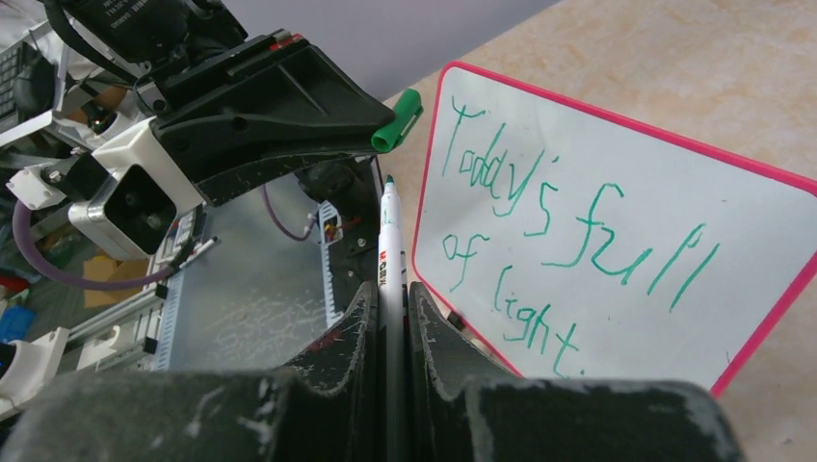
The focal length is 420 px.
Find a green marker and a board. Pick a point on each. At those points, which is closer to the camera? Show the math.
Green marker: at (389, 135), depth ≈ 20.7 cm
Board: at (614, 252), depth ≈ 32.3 cm
Compare the depths: 20.7 < 32.3
Answer: green marker
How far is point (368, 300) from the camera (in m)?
0.117
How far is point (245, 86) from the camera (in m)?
0.229
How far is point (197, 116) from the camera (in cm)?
22.3
